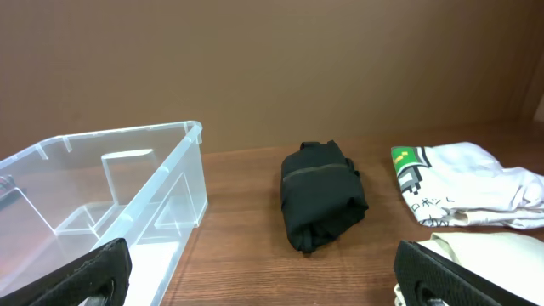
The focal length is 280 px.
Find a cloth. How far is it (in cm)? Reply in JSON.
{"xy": [324, 203], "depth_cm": 31.9}
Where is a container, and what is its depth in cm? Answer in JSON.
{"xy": [104, 185], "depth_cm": 47.7}
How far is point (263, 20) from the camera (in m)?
0.516
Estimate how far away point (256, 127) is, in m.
0.619
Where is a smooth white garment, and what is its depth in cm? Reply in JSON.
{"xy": [501, 255], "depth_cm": 22.5}
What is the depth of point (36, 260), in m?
0.382
